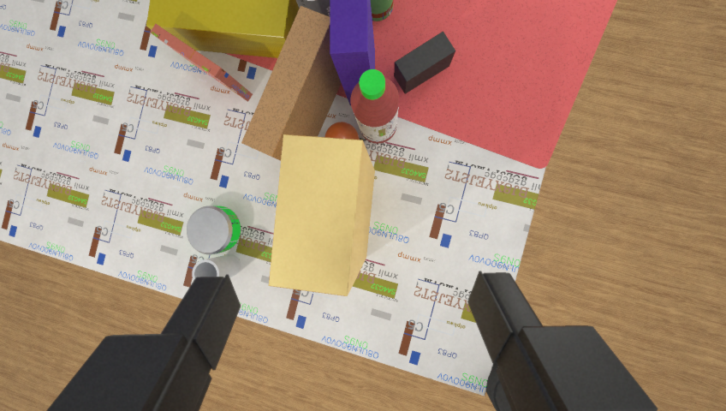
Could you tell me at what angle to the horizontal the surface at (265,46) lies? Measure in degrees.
90

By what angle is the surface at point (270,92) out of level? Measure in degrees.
0

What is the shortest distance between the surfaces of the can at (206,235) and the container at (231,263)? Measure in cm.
0.6

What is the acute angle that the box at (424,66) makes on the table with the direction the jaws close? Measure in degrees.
30

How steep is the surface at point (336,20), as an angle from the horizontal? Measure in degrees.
0

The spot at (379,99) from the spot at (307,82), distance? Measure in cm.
10.6

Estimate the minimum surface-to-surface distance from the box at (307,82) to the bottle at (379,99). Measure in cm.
5.8

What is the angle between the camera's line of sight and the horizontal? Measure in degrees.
84

